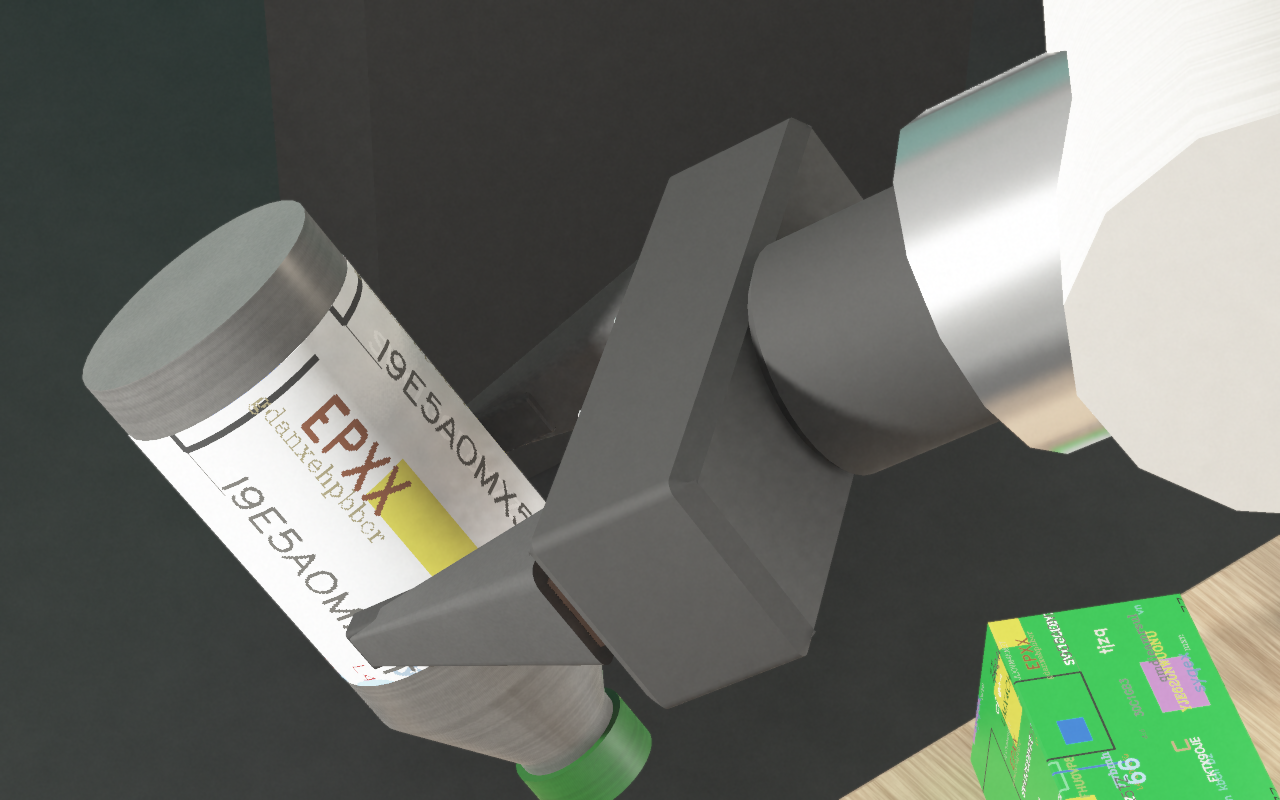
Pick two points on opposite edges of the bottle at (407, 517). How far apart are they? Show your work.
True span ≈ 6.0 cm
Endpoints: (291, 617), (495, 442)
Span in pixels = √((495 − 291)² + (617 − 442)²) = 269 px
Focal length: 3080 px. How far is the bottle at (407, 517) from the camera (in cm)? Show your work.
Distance = focal length × true span ÷ span in pixels = 3080 × 6.0 ÷ 269 = 68.7 cm
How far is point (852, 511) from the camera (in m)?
2.503
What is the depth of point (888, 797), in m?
1.072
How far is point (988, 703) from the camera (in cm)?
105.1
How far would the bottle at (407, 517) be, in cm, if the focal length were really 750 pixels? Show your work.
Distance = focal length × true span ÷ span in pixels = 750 × 6.0 ÷ 269 = 16.7 cm
